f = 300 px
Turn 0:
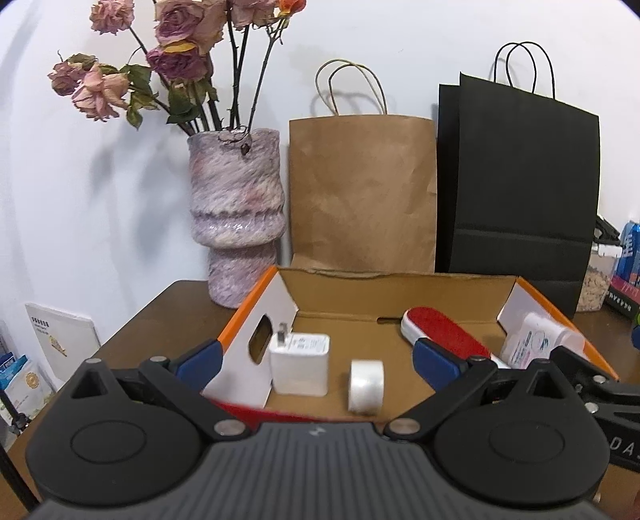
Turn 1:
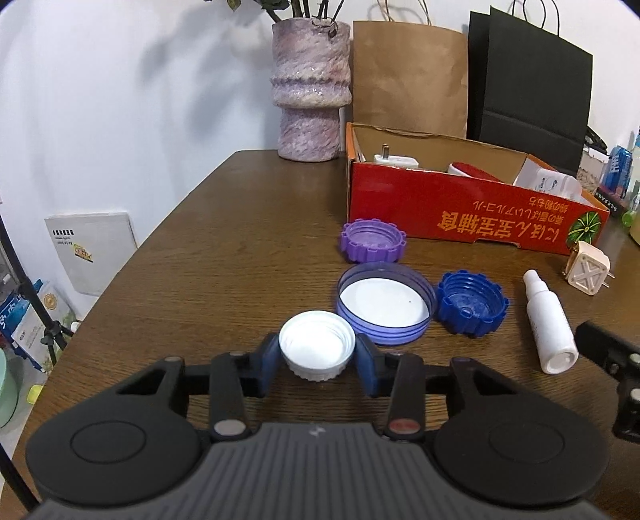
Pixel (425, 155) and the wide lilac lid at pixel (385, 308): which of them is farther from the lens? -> pixel (425, 155)
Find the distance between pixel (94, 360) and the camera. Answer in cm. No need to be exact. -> 15 cm
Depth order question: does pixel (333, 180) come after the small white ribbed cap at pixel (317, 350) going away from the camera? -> yes
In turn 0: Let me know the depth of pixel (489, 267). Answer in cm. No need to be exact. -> 34 cm
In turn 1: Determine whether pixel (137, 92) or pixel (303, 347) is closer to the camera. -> pixel (303, 347)
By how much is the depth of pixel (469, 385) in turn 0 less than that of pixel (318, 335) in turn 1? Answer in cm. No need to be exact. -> 8 cm
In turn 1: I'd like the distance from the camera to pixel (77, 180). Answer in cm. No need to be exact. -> 61 cm
